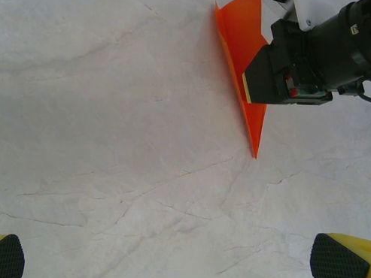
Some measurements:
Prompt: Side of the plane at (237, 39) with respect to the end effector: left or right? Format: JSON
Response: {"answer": "right"}

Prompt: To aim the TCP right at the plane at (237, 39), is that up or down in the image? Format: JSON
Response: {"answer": "up"}

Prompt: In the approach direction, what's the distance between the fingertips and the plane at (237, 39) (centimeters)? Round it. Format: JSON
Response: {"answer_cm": 30}

